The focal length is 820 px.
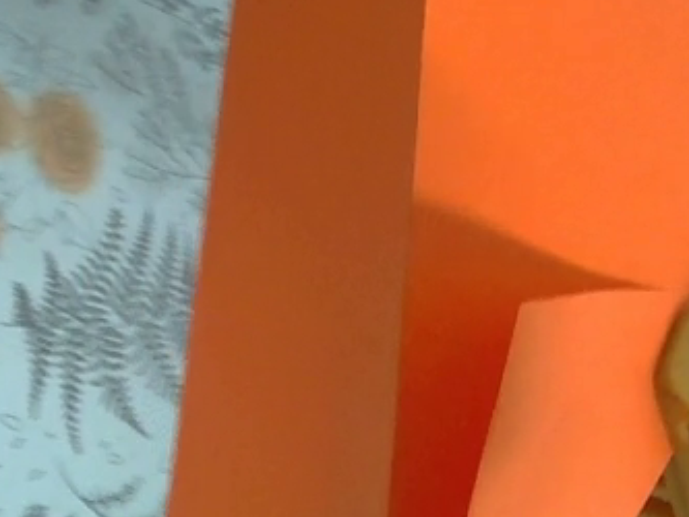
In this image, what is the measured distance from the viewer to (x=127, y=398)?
0.34 metres

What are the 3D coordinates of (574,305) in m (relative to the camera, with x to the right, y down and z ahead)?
(0.033, 0.007, 0.119)

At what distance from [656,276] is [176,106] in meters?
0.28

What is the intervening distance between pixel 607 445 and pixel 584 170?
4.4cm

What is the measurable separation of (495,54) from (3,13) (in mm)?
230

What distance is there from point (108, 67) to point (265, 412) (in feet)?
0.82

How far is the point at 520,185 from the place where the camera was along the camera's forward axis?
0.390 ft

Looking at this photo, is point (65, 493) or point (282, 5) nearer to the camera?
point (282, 5)

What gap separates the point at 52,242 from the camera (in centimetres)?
30.1

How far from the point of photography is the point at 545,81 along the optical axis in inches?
4.77

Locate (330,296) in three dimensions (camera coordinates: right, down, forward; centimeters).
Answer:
(-0.2, 0.6, 11.8)

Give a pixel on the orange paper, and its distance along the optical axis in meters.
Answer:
(510,75), 0.117 meters

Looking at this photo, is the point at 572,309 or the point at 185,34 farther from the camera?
the point at 185,34

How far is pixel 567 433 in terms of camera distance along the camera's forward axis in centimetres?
12.2

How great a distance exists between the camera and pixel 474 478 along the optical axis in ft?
0.37

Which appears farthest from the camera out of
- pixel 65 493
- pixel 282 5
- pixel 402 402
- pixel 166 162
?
pixel 166 162

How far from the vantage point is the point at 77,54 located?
319 mm

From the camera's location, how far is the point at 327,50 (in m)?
0.12
